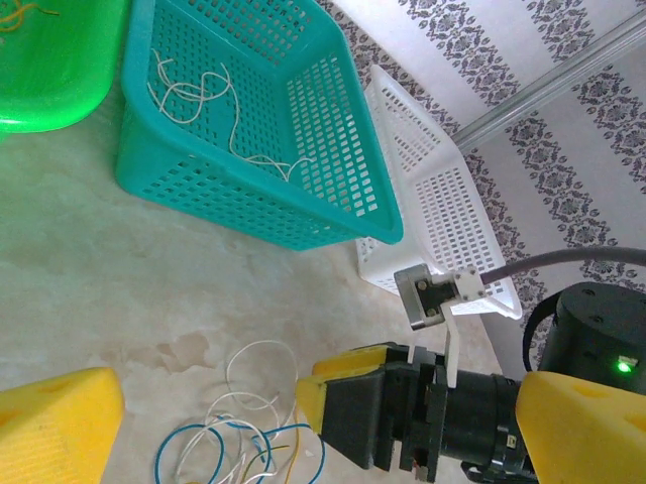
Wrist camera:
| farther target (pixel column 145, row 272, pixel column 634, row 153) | pixel column 634, row 153 |
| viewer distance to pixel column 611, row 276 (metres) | 0.659 |
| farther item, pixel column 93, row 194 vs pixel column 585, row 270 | pixel column 585, row 270 |
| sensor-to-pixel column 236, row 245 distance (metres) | 0.358 |
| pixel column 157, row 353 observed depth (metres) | 0.262 |
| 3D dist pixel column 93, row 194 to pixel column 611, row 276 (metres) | 0.760 |
